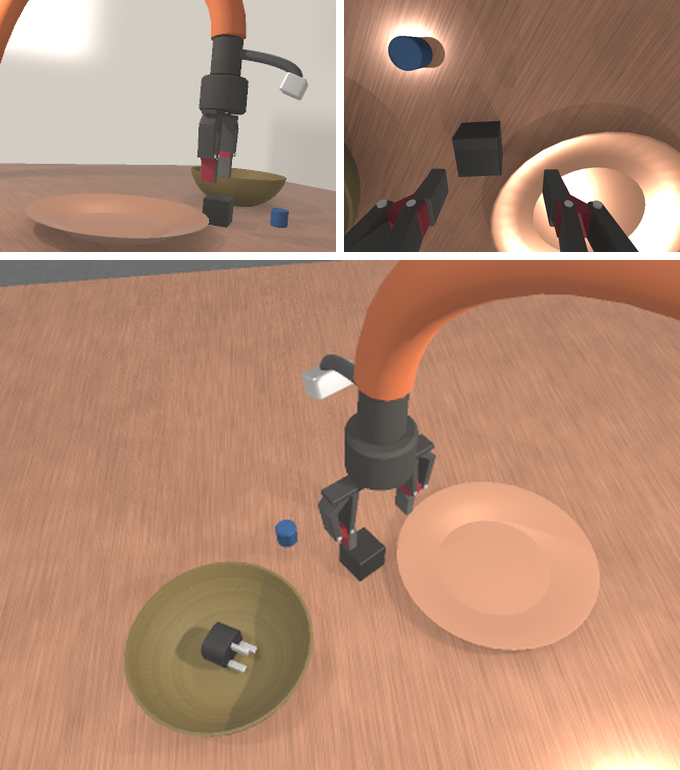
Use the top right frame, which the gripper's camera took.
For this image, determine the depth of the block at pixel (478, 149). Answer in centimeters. 16.2
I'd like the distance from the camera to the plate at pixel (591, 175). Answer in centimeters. 21.1
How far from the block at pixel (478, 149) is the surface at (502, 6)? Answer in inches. 4.4
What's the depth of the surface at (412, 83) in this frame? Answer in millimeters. 178
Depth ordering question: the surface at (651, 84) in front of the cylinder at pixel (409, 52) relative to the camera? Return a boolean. false
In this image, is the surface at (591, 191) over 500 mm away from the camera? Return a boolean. false
